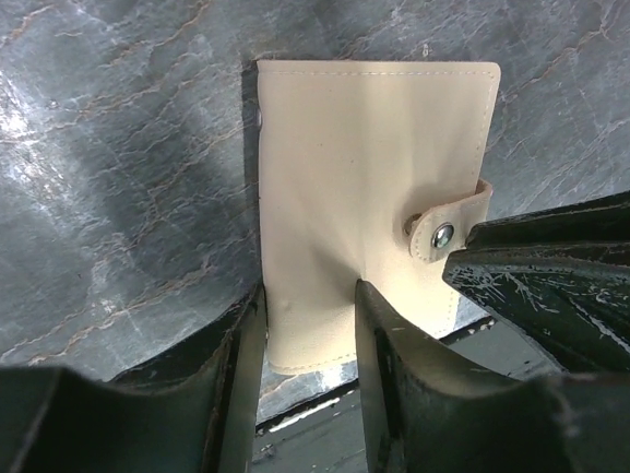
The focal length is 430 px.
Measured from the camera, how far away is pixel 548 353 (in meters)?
0.128

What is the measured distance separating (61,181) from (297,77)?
7.2 centimetres

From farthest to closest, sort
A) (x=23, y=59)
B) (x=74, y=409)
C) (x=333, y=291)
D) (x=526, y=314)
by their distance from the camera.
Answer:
(x=333, y=291) → (x=526, y=314) → (x=23, y=59) → (x=74, y=409)

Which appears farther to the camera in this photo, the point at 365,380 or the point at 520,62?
the point at 520,62

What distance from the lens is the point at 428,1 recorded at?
5.45 inches

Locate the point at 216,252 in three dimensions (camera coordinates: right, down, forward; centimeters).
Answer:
(-3.2, 0.5, 14.1)

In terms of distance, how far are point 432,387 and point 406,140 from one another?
9.7 cm

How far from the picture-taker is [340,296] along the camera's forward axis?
0.157m

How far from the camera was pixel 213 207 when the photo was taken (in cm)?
13.5

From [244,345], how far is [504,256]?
0.257 ft

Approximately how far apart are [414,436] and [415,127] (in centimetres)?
10.5

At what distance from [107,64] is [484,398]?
11.6cm

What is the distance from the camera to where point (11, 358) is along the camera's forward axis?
0.418ft

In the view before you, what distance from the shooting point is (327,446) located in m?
0.193

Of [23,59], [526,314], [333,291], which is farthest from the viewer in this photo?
[333,291]

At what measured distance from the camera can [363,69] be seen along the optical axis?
0.131 meters

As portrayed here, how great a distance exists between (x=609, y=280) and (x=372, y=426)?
0.067 m

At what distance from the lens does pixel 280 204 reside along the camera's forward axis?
0.137m

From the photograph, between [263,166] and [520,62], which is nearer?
[263,166]

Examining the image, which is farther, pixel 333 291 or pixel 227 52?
pixel 333 291

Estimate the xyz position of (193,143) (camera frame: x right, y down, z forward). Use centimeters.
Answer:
(-3.6, -2.7, 12.6)

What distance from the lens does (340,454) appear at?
19.8cm

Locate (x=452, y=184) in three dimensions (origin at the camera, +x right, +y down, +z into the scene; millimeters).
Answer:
(50, -19, 155)
